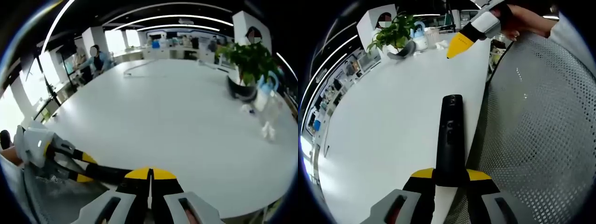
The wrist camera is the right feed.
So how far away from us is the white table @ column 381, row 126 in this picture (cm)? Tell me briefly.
It's 18.0 cm away.
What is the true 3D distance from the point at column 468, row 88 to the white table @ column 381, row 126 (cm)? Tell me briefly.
About 21.2 cm.
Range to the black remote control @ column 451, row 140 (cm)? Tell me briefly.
About 11.8 cm.
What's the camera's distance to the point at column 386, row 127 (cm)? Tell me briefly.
Estimated at 17.6 cm.
